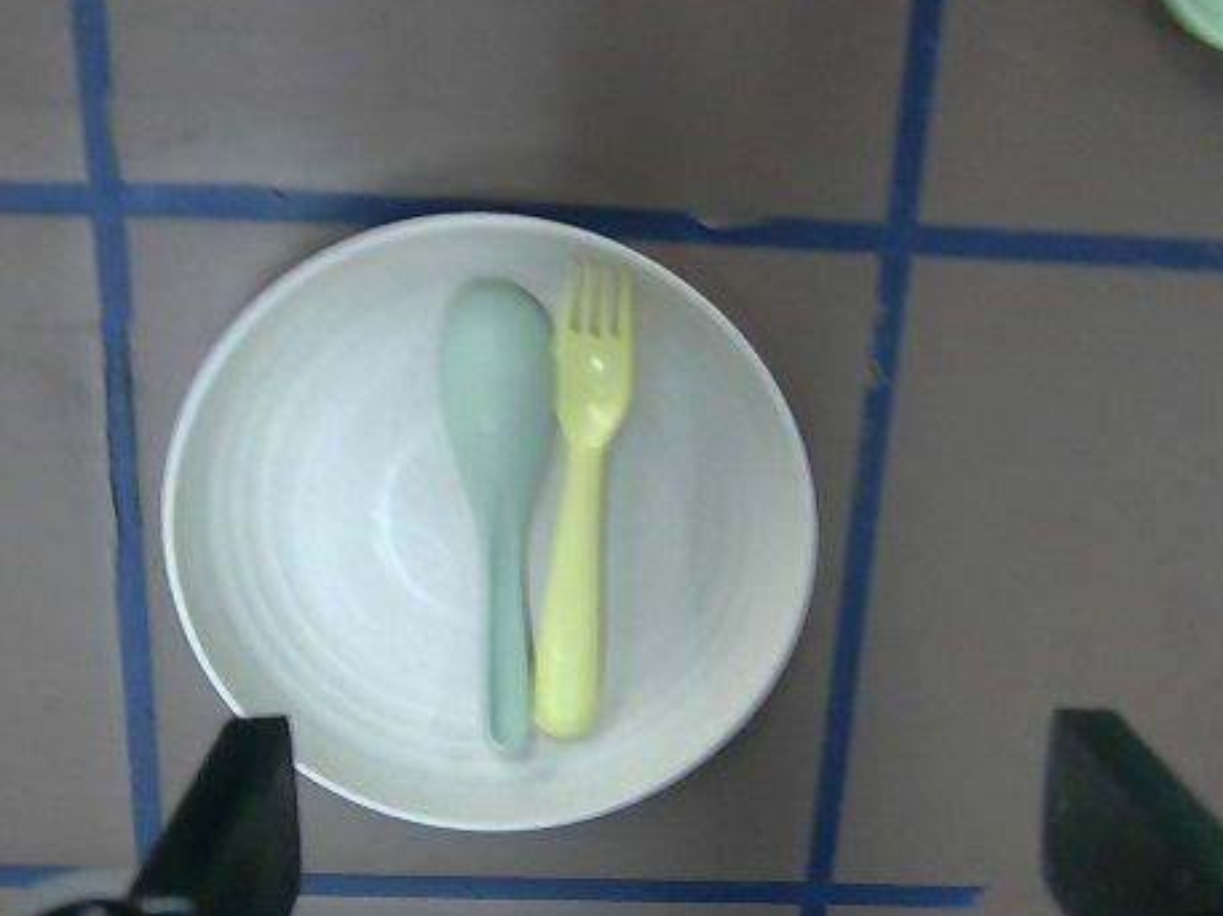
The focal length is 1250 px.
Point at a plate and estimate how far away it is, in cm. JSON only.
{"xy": [322, 555], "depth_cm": 40.4}
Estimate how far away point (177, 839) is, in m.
0.114
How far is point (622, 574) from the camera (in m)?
0.417
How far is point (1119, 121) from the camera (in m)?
0.377
